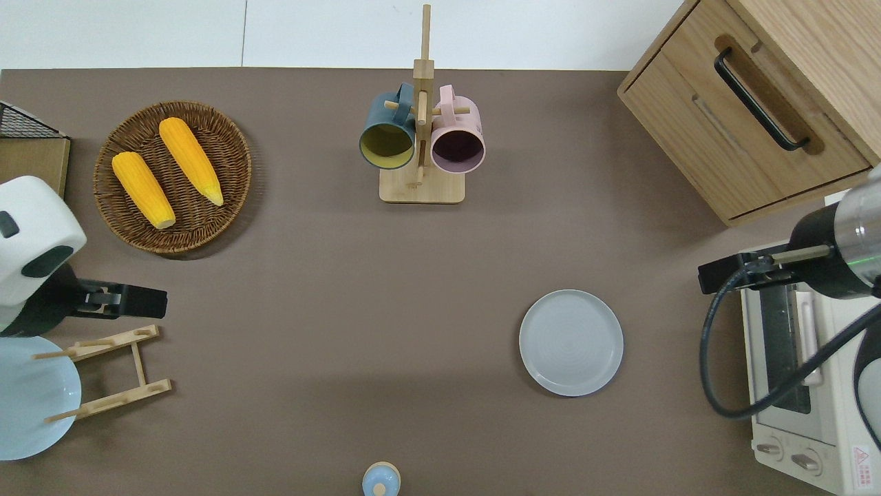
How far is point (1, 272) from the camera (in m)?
0.314
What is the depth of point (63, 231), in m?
0.334
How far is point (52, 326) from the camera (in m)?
0.390
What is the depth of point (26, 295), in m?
0.339
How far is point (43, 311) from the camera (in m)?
0.371
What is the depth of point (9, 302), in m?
0.329
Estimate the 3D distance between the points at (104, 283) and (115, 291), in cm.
4.1
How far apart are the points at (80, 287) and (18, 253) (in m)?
0.092
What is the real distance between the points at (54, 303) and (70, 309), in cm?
2.0
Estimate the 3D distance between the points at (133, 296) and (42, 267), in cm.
9.5
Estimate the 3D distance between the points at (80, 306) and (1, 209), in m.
0.110
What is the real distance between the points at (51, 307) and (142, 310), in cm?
7.0
